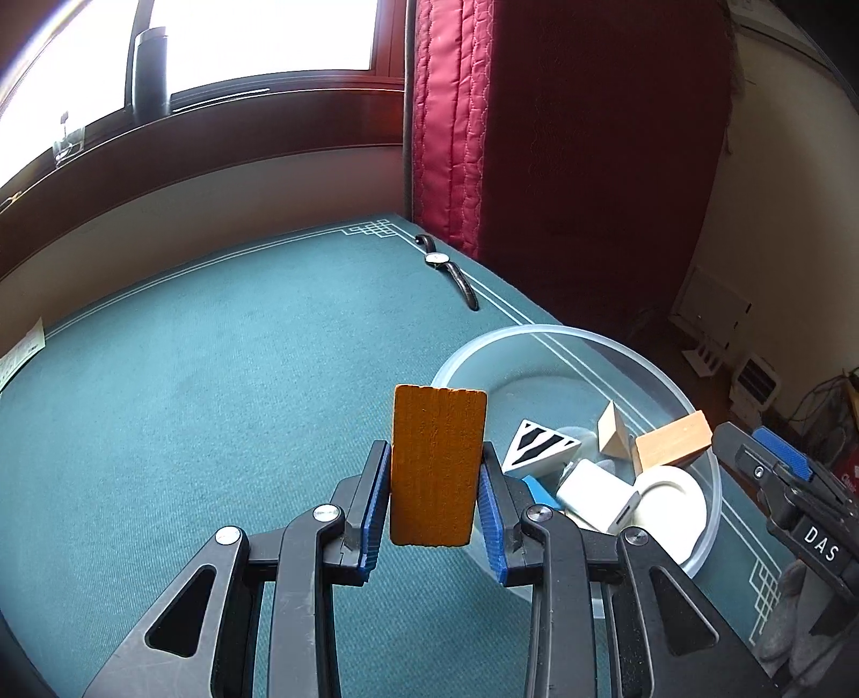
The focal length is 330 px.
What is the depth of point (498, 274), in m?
0.459
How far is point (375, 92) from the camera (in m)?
0.421
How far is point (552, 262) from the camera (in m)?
0.510
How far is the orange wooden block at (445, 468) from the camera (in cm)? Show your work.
Physical size ≈ 2.8 cm
Opposite edges: (391, 464), (478, 471)
Size in pixels = √((478 − 391)² + (471 − 464)²) = 87 px
Distance = focal length × physical size ÷ size in pixels = 330 × 2.8 ÷ 87 = 10.6 cm
